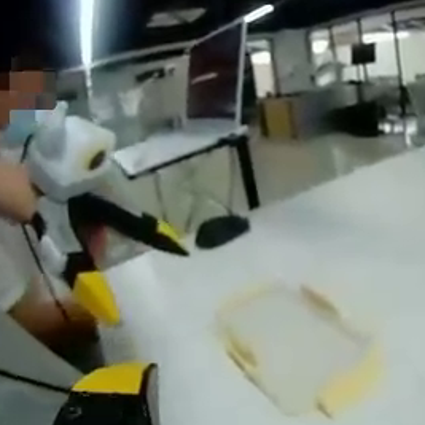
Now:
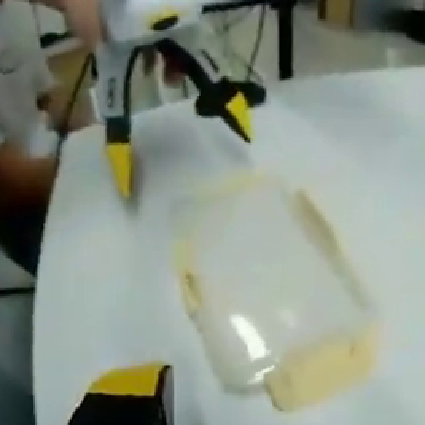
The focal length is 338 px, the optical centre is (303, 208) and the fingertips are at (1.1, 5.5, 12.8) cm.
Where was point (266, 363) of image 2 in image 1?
[309, 395]
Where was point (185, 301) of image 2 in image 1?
[243, 371]
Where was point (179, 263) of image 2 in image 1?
[228, 348]
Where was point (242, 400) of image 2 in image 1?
[299, 418]
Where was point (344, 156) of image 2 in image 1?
[326, 255]
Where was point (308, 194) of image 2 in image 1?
[308, 287]
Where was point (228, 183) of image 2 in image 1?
[244, 294]
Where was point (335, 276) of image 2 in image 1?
[341, 331]
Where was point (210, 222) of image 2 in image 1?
[241, 320]
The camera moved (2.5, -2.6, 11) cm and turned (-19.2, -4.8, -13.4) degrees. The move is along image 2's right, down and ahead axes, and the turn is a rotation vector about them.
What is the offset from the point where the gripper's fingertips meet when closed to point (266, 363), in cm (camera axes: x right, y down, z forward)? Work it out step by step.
Match in image 1: (309, 395)
Lens distortion: too large to triangulate
Depth ≈ 17.9 cm
Right of the camera ≈ -2.1 cm
Down from the camera ≈ 8.9 cm
Offset = (right, down, depth) - fingertips = (-2.1, 8.9, 17.9) - (1.1, 5.5, 12.8) = (-3.2, 3.4, 5.1) cm
Would closing now pinch that exact spot? no
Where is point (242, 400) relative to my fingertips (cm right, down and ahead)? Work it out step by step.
Match in image 1: (299, 418)
Lens distortion: too large to triangulate
Depth ≈ 16.1 cm
Right of the camera ≈ -3.3 cm
Down from the camera ≈ 10.5 cm
Offset = (right, down, depth) - fingertips = (-3.3, 10.5, 16.1) - (1.1, 5.5, 12.8) = (-4.4, 5.0, 3.3) cm
Would closing now pinch that exact spot? no
